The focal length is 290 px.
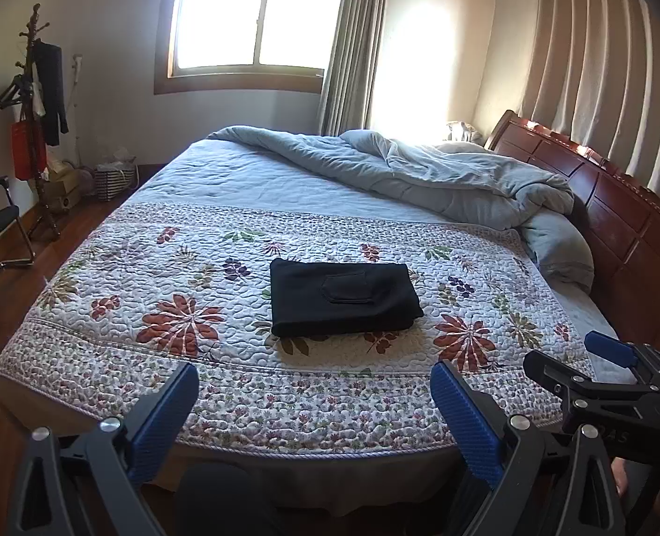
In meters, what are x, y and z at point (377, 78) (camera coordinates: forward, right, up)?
(1.832, 0.382, 1.450)

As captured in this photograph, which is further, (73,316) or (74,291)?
(74,291)

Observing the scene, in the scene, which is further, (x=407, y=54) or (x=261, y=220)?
(x=407, y=54)

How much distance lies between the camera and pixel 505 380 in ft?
1.701

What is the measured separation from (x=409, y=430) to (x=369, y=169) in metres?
1.108

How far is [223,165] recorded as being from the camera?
1287 millimetres

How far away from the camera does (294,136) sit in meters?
1.485

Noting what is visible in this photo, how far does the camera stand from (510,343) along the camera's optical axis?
0.596 metres

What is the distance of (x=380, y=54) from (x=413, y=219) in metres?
1.561

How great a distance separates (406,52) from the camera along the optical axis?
175.2cm

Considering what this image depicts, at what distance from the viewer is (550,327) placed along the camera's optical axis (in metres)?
0.664

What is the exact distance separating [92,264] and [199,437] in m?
0.572

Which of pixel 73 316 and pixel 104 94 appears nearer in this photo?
pixel 73 316

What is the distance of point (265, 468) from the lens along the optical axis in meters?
0.359

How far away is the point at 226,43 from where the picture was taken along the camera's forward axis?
166.8 centimetres

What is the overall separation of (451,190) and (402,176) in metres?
0.224

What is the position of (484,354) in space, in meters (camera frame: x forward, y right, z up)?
(0.571, 0.356, -0.193)

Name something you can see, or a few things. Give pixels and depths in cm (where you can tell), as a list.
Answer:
- floral quilt [183, 308]: 53.8 cm
- wooden headboard [615, 204]
- bed [267, 182]: 121.5 cm
